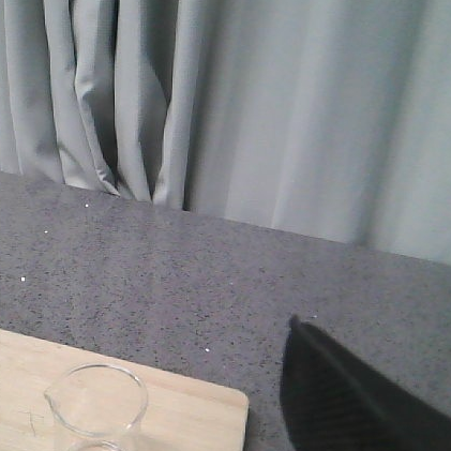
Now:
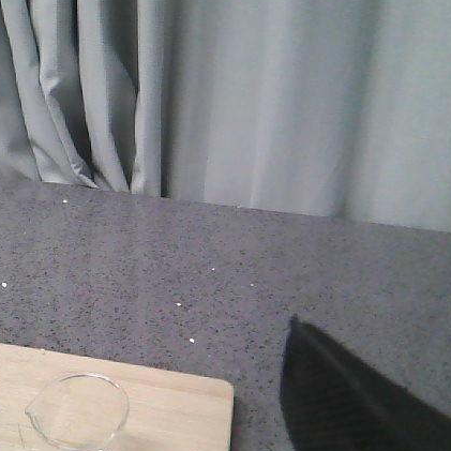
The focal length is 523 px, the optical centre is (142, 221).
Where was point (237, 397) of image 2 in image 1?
[251, 410]
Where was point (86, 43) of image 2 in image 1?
[123, 51]
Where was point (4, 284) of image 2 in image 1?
[23, 278]
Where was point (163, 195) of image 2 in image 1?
[185, 208]
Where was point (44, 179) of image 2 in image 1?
[68, 183]
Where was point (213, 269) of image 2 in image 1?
[232, 283]
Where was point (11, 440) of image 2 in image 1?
[22, 428]
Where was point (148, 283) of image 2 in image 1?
[165, 291]
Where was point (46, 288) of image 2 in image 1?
[64, 286]
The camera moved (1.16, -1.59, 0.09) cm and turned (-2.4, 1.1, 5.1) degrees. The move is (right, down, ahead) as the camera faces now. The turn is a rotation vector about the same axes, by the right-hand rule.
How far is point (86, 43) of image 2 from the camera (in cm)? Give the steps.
In image 1: (123, 51)
Lens distortion: small
Without the rotation = (123, 51) rotated by (2.4, -1.1, -5.1) degrees = (96, 29)
Shift in y = 29 - 43 = -14 px
Pixels from centre = 29 - 221 = -192 px
Depth = (focal length * move down - pixels from centre * move ahead) / shift = (523 * (-1.59) - (-192) * 0.09) / (-14) = (-831.57 - (-17.28)) / (-14) = -814.29 / (-14) = 58.2 cm
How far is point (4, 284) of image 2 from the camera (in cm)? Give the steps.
In image 1: (23, 278)
Lens distortion: small
Without the rotation = (23, 278) rotated by (2.4, -1.1, -5.1) degrees = (17, 267)
Shift in y = 267 - 284 = -17 px
Pixels from centre = 267 - 221 = 46 px
Depth = (focal length * move down - pixels from centre * move ahead) / shift = (523 * (-1.59) - 46 * 0.09) / (-17) = (-831.57 - 4.14) / (-17) = -835.71 / (-17) = 49.2 cm
